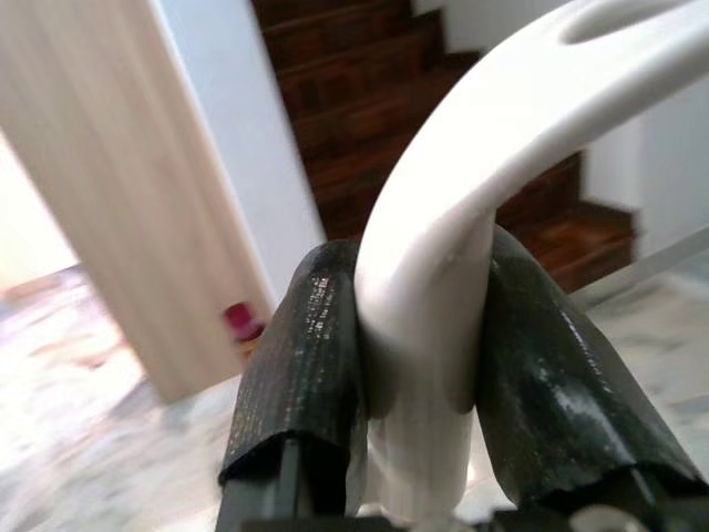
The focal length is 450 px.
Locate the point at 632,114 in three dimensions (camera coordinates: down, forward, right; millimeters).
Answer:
(-26, 79, 49)

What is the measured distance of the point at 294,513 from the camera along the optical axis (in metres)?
0.09

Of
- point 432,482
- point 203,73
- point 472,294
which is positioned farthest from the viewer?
point 203,73

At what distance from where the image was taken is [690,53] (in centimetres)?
6.7

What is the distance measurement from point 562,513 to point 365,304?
5.9 centimetres

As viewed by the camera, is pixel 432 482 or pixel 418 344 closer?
pixel 418 344

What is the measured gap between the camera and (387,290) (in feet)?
0.20

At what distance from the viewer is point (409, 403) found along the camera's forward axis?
0.238 ft

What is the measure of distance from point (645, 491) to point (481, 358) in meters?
0.04

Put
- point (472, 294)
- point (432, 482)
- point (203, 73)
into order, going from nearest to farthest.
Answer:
point (472, 294)
point (432, 482)
point (203, 73)

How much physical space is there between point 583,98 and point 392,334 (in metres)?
0.05

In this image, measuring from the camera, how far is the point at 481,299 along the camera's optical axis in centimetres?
6.2

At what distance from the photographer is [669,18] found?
68 mm

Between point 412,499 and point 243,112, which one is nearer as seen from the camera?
point 412,499

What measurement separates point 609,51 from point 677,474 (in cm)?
7.5

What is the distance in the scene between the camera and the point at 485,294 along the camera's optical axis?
63 mm

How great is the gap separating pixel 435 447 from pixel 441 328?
32 millimetres

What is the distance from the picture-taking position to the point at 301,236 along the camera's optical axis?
0.90 m

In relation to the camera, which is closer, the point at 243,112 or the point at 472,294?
the point at 472,294

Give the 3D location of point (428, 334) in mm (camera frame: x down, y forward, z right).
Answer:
(10, 62, 10)

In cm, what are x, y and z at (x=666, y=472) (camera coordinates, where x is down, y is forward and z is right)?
(3.8, 7.9, 5.5)

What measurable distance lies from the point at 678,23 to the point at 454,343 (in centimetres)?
5.8

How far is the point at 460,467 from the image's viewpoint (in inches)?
3.56
